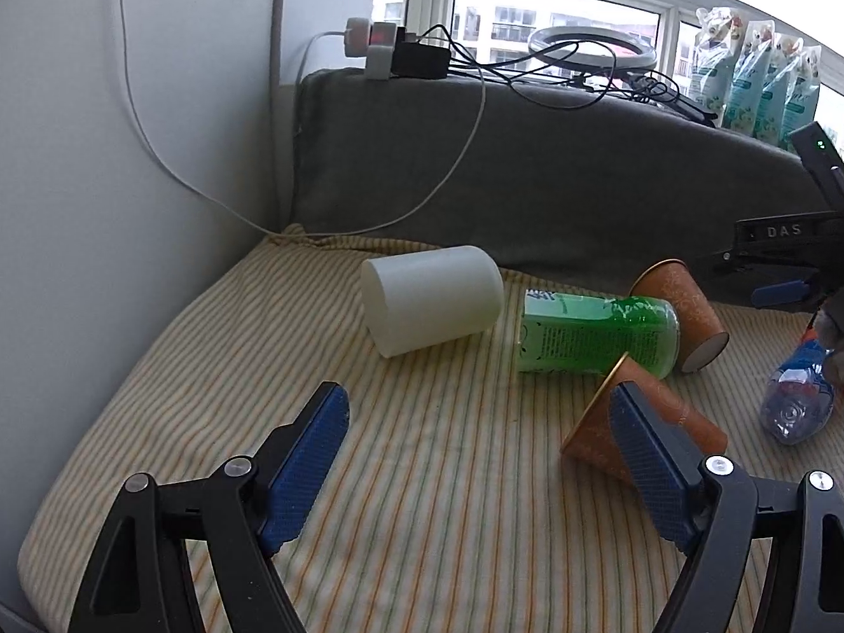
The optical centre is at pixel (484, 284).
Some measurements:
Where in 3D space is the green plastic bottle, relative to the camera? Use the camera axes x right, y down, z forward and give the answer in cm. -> (6.1, 3.6, 25.9)
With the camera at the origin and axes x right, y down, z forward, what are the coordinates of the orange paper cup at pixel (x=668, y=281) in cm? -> (16.2, 0.0, 30.8)
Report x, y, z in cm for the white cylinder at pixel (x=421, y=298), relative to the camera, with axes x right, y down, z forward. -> (-3.9, 1.2, 26.3)
